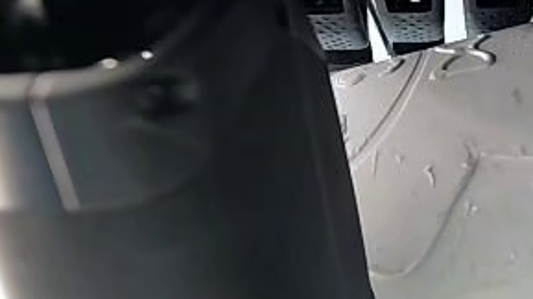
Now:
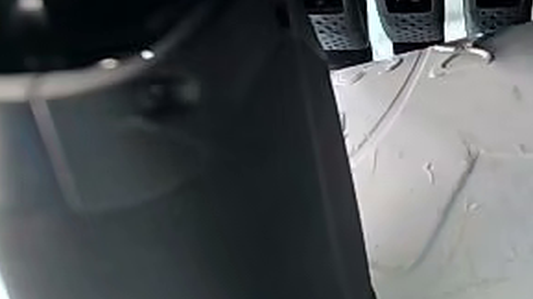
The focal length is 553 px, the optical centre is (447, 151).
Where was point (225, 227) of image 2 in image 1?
on the gripper
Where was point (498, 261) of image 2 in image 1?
moved
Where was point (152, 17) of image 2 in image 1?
on the gripper
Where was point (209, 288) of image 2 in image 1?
on the gripper
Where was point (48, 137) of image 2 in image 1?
on the gripper
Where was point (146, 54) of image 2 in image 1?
on the gripper
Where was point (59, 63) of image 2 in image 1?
on the gripper
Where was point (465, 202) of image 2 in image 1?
moved
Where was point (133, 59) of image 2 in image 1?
on the gripper
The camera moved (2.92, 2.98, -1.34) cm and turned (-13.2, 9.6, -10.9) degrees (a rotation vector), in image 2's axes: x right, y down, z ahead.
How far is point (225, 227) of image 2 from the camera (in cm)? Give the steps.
In image 1: it moves with the camera, so can't triangulate
Estimated depth ≈ 4.5 cm
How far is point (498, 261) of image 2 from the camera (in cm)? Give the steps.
In image 1: it moved, so can't triangulate
Estimated depth ≈ 8.0 cm
